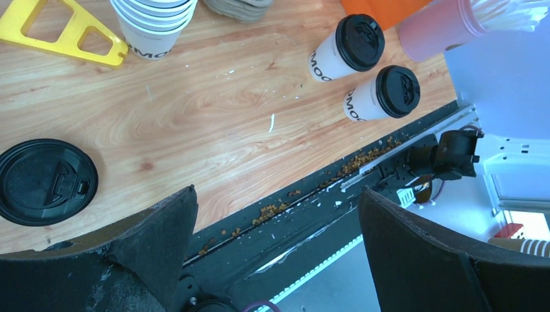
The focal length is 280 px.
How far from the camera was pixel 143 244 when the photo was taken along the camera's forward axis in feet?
0.287

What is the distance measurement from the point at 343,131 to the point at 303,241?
0.224 meters

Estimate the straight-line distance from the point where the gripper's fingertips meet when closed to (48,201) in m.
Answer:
0.293

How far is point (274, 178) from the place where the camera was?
478 millimetres

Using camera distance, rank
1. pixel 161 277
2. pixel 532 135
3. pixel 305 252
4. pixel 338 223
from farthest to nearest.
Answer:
1. pixel 532 135
2. pixel 338 223
3. pixel 305 252
4. pixel 161 277

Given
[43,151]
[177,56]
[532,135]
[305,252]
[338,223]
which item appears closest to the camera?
[43,151]

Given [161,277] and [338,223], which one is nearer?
[161,277]

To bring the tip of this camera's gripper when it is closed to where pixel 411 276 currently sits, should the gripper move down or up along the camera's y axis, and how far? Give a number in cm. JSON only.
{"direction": "down", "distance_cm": 2.0}

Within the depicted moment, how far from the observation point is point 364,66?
0.439m

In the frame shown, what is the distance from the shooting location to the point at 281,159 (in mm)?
487

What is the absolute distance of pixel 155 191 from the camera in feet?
1.289

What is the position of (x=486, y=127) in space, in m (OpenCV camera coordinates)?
(0.577, -0.086, 0.775)

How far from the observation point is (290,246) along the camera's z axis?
480mm

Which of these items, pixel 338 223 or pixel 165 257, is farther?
pixel 338 223

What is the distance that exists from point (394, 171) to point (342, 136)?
0.150 metres

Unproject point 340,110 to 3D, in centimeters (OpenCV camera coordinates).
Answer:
(11.9, -9.4, 55.5)

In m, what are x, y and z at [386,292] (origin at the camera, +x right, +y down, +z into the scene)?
(0.042, 0.052, 0.110)

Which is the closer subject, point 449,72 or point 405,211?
point 405,211

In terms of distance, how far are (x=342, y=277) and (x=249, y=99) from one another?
1.198ft

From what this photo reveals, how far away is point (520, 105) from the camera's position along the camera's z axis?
690mm

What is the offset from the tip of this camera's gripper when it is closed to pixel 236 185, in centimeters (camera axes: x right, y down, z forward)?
(-6.8, 2.5, 29.7)

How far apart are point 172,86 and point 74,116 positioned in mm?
131

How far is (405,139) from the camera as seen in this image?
25.86 inches

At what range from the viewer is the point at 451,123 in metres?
0.722

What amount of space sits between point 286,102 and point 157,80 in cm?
21.2

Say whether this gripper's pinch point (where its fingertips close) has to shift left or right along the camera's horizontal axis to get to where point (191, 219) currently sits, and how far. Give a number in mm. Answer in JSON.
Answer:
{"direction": "left", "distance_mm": 42}

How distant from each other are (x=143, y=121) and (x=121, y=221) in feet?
1.103
